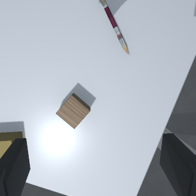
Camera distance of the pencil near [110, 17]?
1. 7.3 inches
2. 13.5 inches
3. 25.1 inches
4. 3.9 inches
2.
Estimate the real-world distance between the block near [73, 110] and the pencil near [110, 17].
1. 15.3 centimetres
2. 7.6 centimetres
1.
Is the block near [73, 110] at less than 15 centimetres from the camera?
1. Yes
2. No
2.
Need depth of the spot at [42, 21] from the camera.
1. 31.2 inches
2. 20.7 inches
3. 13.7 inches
3.
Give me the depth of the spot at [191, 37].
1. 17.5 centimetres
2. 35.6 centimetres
2.
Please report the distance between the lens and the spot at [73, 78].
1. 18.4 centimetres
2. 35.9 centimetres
2.
